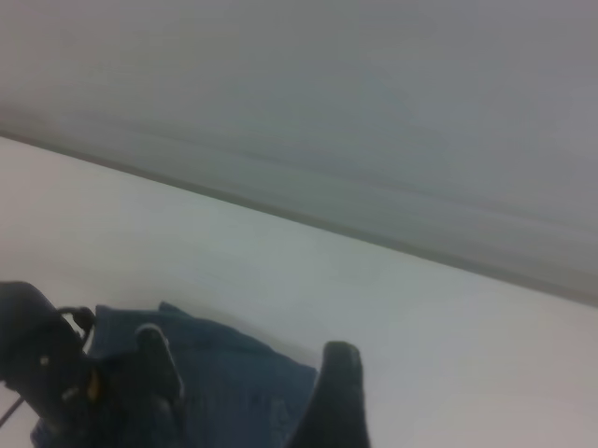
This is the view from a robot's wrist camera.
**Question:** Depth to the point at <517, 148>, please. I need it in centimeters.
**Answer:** 61.6 cm.

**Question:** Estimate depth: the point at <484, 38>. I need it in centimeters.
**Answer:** 52.3 cm from the camera.

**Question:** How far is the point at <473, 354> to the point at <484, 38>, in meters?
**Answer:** It comes to 0.347 m.

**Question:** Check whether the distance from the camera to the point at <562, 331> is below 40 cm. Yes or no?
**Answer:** no

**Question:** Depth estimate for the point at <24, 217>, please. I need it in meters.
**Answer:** 0.806 m from the camera.

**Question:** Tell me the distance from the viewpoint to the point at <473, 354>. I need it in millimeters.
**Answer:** 658 mm, roughly.

